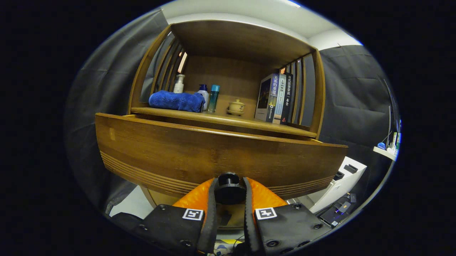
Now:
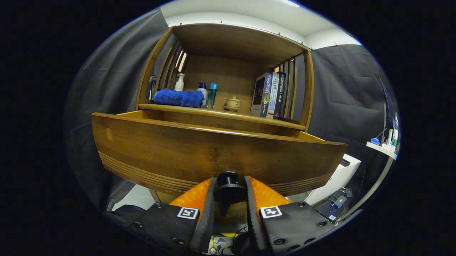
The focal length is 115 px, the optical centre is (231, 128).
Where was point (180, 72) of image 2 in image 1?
[180, 72]
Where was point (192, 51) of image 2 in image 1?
[193, 51]
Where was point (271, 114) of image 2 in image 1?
[278, 119]
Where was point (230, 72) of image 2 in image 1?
[233, 73]
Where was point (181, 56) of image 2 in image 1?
[181, 56]
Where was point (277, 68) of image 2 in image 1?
[283, 69]
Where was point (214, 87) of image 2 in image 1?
[216, 89]
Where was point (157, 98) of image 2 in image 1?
[153, 101]
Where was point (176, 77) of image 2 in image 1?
[175, 78]
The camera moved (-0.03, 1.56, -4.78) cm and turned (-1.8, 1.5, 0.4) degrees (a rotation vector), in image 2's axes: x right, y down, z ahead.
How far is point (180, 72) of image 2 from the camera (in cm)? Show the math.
In image 1: (180, 72)
Lens distortion: too large to triangulate
Depth by eye ≈ 54.2 cm
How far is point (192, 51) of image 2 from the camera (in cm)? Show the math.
In image 1: (193, 51)
Lens distortion: too large to triangulate
Depth by eye ≈ 50.8 cm
